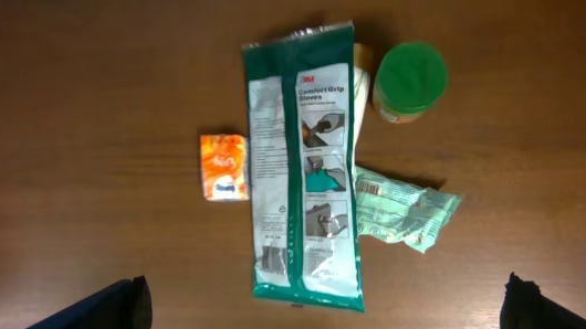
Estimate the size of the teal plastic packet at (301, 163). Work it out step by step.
Actual size ≈ 30.2 cm
Opposite edges: (297, 32), (307, 303)
Size in the image = √((307 − 297)² + (303 − 32)²) = 271 px
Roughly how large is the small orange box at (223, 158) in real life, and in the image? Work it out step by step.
Actual size ≈ 7.5 cm
Opposite edges: (223, 134), (225, 199)
Size in the image = √((225 − 223)² + (199 − 134)²) = 65 px
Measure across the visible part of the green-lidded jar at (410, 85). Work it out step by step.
Actual size ≈ 6.4 cm
Opposite edges: (383, 58), (430, 105)
Size in the image = √((430 − 383)² + (105 − 58)²) = 66 px
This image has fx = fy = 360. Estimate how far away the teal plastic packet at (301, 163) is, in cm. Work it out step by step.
Distance from the camera = focal length × actual size / size in the image = 360 × 30.2 / 271 = 40.1 cm
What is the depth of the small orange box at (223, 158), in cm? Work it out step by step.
Distance from the camera = focal length × actual size / size in the image = 360 × 7.5 / 65 = 41.5 cm
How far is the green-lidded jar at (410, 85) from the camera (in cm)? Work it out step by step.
Distance from the camera = focal length × actual size / size in the image = 360 × 6.4 / 66 = 34.9 cm
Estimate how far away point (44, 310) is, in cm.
44.8
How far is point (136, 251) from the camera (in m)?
0.442
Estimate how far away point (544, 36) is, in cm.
41.8
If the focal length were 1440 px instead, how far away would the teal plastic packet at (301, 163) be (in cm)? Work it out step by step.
Distance from the camera = focal length × actual size / size in the image = 1440 × 30.2 / 271 = 160.5 cm
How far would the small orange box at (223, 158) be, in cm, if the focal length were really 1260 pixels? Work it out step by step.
Distance from the camera = focal length × actual size / size in the image = 1260 × 7.5 / 65 = 145.4 cm
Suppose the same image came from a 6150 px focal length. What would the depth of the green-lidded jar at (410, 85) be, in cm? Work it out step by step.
Distance from the camera = focal length × actual size / size in the image = 6150 × 6.4 / 66 = 596.4 cm
